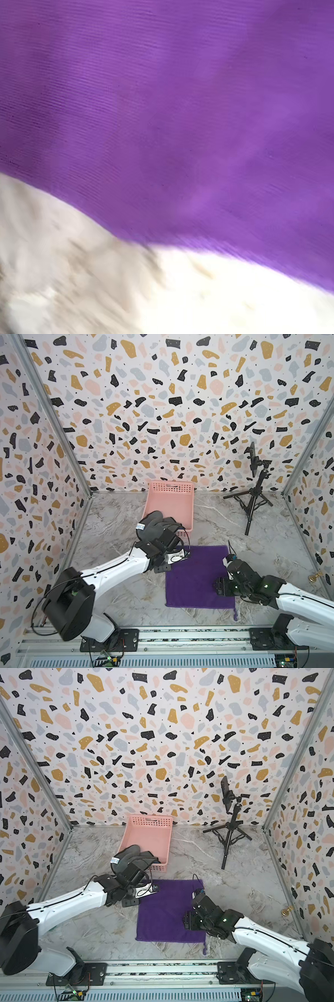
> Can you tell how far the surface at [293, 39] is from the camera?
Approximately 13.1 cm.
> The surface at [69, 198] — depth?
About 16.7 cm.
> camera to the surface at [135, 10] distance pls
Maybe 13.7 cm.
> Kindly provide the distance between the surface at [69, 198] and the surface at [135, 10].
roughly 8.1 cm
> From the surface at [177, 194], how far is the surface at [191, 185]?
0.7 cm
> Is the camera more than 5.7 cm away from the surface at [293, 126]? (Y/N)
Y
> What's the depth of the surface at [191, 185] in this frame?
15.3 cm, roughly.
> So how far is the surface at [293, 39] from the surface at [0, 69]?
They're about 11.6 cm apart.
